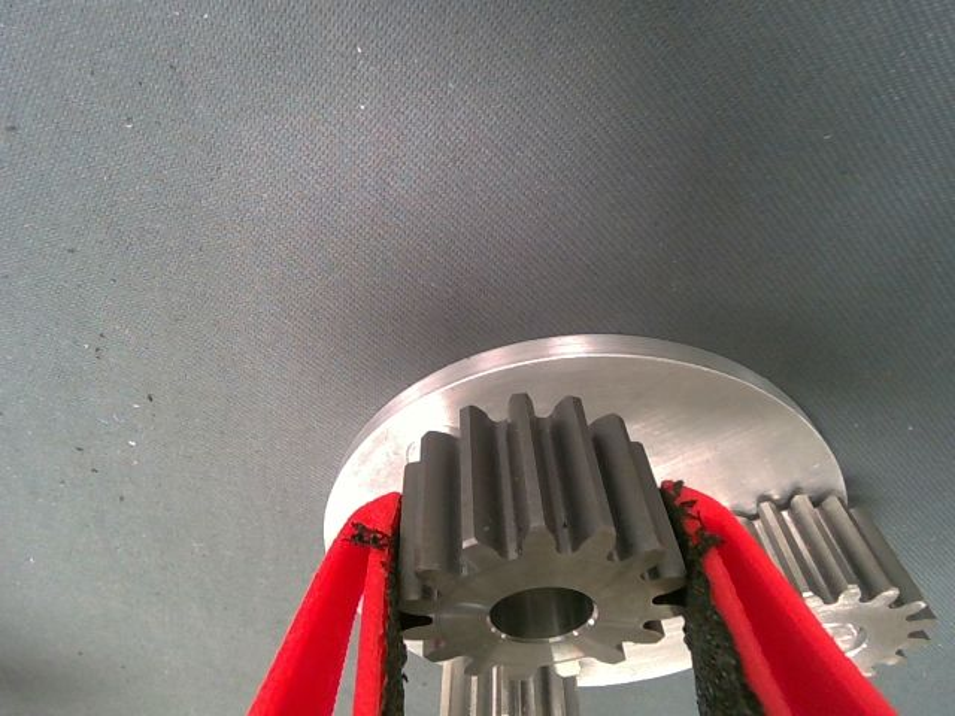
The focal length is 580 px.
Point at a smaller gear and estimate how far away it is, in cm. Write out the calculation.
Pixel: (827, 548)
Edges: (791, 501), (907, 649)
Size in pixels = sqrt((907 - 791)**2 + (649 - 501)**2) = 188 px
True size ~ 4.1 cm
Depth = focal length * true size / size in pixels = 580 * 4.1 / 188 = 12.6 cm
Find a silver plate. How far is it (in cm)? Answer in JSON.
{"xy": [718, 428], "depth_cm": 12.7}
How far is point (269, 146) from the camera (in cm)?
10.5
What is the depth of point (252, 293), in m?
0.121
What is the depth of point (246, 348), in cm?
12.9
